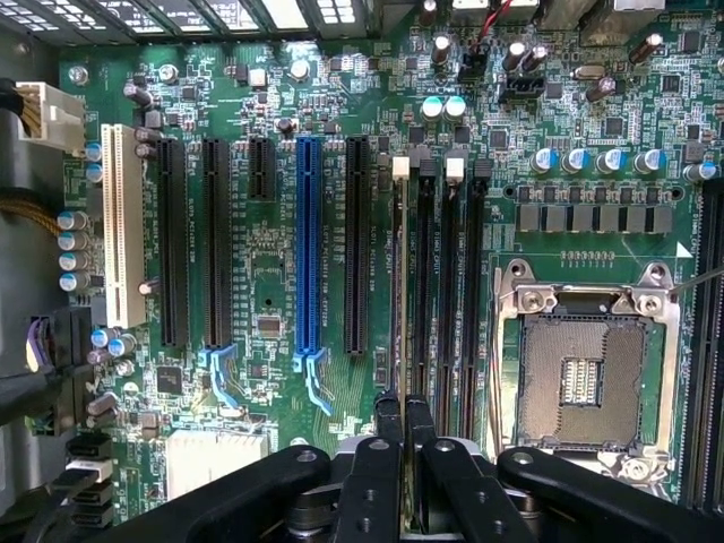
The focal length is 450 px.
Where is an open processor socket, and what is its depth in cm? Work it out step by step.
Pixel: (582, 375)
Opposite edges: (490, 370), (674, 378)
Apparent size = √((674 - 490)² + (378 - 370)²) = 184 px
True size ≈ 7.9 cm
Distance from the camera = focal length × true size / apparent size = 450 × 7.9 / 184 = 19.3 cm
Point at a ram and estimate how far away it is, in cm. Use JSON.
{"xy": [398, 294], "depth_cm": 19.0}
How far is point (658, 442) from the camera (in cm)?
18.6
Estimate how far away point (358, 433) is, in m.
0.20
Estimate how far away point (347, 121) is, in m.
0.19
